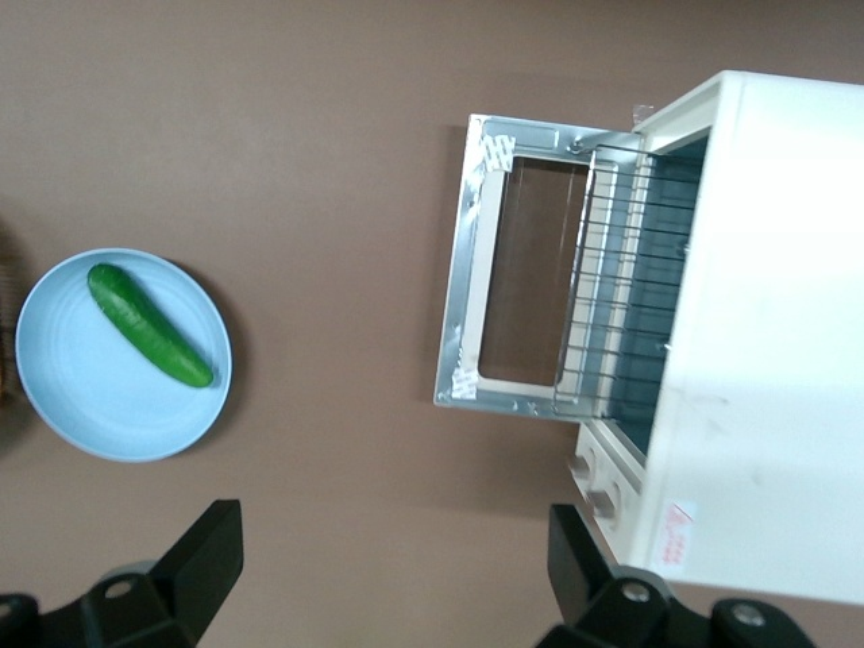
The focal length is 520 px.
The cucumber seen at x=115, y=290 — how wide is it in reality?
4.0 centimeters
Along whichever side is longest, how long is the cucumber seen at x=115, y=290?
15.3 centimeters
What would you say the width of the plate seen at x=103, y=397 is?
21.9 centimeters
